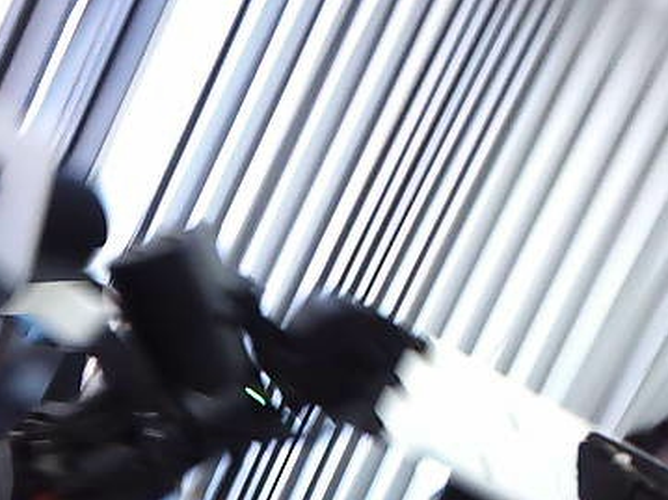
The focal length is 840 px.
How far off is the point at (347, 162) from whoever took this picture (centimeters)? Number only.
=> 284.1
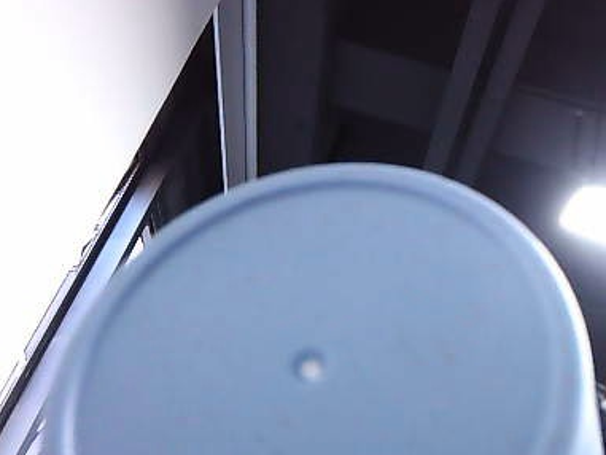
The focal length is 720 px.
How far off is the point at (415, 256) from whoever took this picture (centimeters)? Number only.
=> 8.8
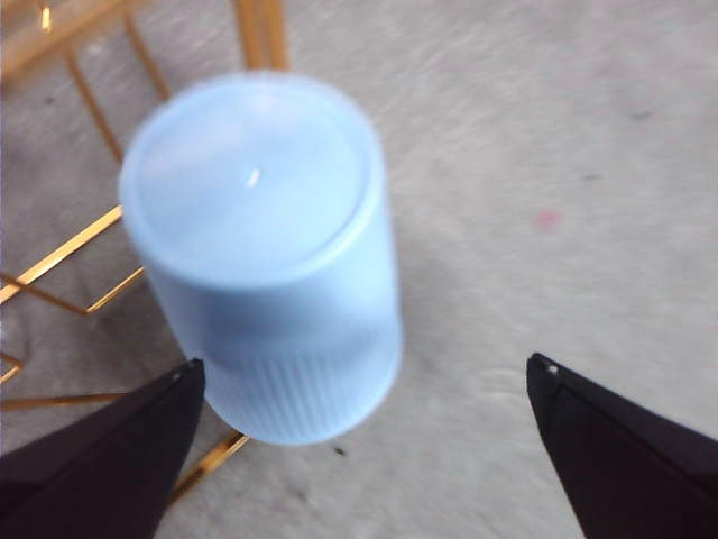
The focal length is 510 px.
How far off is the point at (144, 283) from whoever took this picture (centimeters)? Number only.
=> 25.1
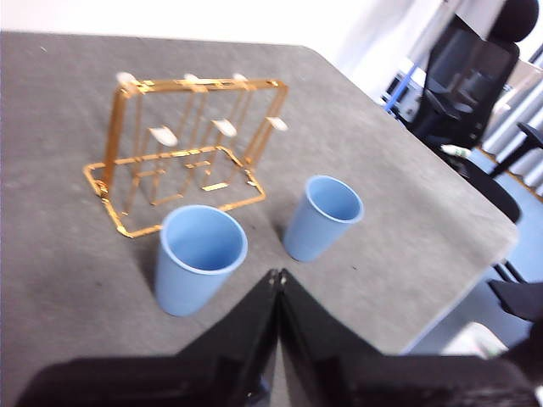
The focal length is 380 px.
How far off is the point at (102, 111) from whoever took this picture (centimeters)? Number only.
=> 60.0
